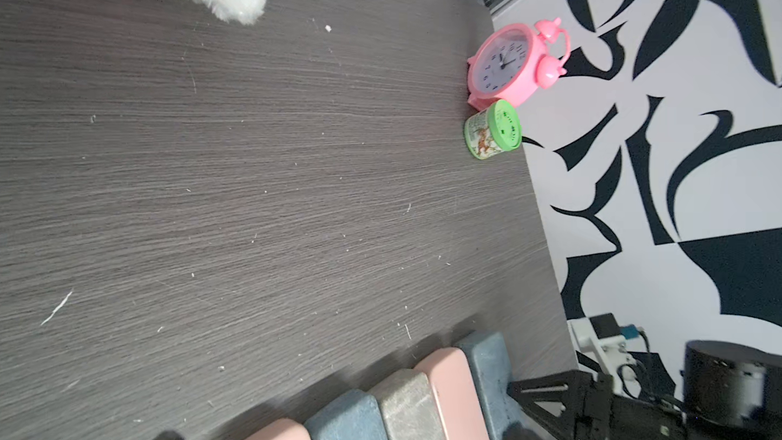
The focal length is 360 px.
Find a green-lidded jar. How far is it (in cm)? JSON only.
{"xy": [493, 127], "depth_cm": 49.7}
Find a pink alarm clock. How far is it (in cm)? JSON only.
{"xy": [511, 64], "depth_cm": 50.9}
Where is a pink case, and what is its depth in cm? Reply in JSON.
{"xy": [446, 368], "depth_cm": 38.1}
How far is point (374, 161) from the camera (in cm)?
41.6
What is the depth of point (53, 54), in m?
0.247
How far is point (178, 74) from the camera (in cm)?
29.6
